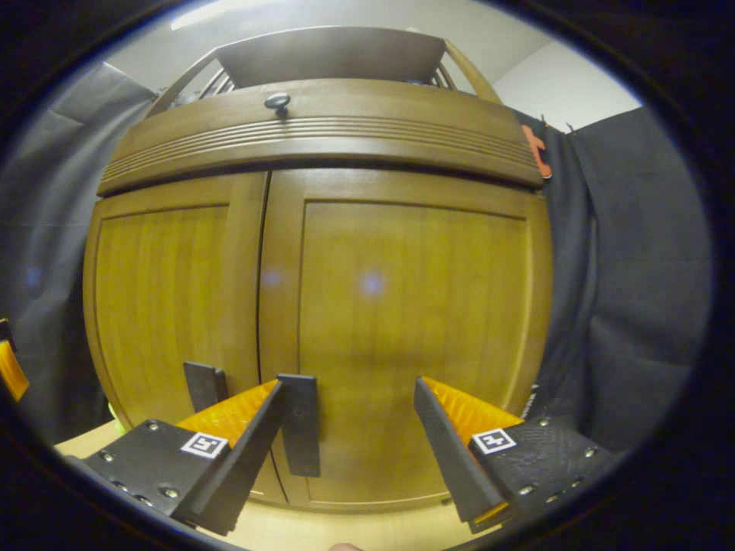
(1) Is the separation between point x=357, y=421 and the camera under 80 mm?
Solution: no
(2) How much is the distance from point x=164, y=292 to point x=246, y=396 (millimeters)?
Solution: 145 mm
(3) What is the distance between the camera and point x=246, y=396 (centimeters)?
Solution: 11.4 cm
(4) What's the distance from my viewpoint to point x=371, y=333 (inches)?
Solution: 7.2 in
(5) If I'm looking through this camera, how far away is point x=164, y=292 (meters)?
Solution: 0.169 m
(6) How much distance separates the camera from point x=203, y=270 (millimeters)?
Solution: 174 mm
